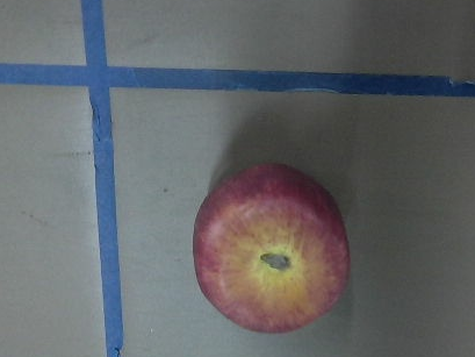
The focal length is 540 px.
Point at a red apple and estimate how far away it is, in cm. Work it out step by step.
Position in the image: (270, 233)
Edge pixels: (271, 164), (271, 331)
Apparent size = 331 - 164 = 167 px
Actual size: about 7.7 cm
Depth = focal length * actual size / apparent size = 540 * 7.7 / 167 = 24.9 cm
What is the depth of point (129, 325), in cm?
30.6
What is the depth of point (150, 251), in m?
0.293
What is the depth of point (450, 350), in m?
0.318
